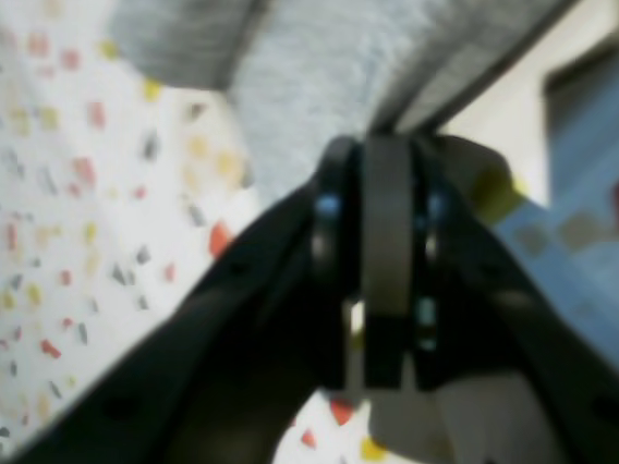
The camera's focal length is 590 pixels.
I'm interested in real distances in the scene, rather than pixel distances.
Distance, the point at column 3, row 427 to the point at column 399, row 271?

0.360 m

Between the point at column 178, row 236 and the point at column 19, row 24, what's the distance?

0.131 m

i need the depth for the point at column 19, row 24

0.263 m

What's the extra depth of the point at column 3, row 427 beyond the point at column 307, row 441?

0.199 m

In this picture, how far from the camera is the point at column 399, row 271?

0.094 m

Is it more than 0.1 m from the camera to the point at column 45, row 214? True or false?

true

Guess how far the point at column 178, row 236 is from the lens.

0.207 m

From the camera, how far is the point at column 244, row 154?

0.170 m

